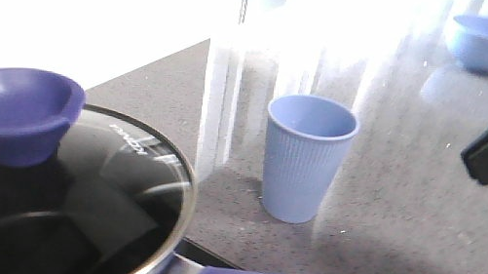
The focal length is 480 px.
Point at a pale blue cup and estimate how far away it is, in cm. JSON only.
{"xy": [303, 171], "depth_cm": 41.7}
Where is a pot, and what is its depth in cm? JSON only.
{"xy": [93, 229], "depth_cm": 22.5}
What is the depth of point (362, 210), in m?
0.49
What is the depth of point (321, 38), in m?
0.88
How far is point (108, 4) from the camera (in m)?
0.59
